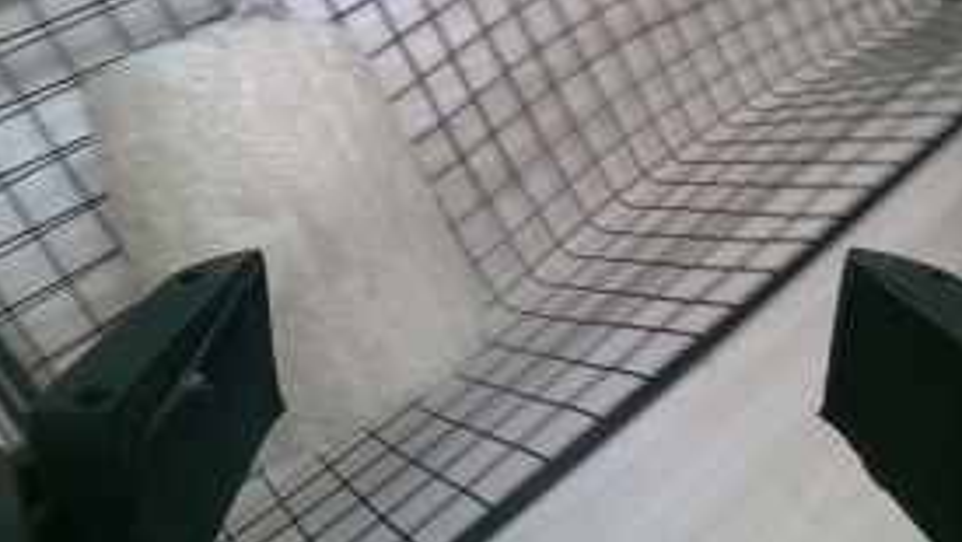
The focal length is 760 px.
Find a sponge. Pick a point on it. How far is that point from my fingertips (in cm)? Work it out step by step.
Where the fingertips would meet: pixel (544, 295), depth ~ 11.4 cm
Sponge: pixel (253, 152), depth ~ 13.3 cm
Ahead = object depth - fingertip depth = 13.3 - 11.4 = 1.9 cm
Right of the fingertips ~ -4.9 cm
Down from the fingertips ~ -2.4 cm
Distance = sqrt(ahead**2 + right**2 + down**2) = sqrt(1.9**2 + (-4.9)**2 + (-2.4)**2) = 5.8 cm
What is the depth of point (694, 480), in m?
0.256
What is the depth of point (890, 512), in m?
0.303
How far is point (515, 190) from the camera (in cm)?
22.4
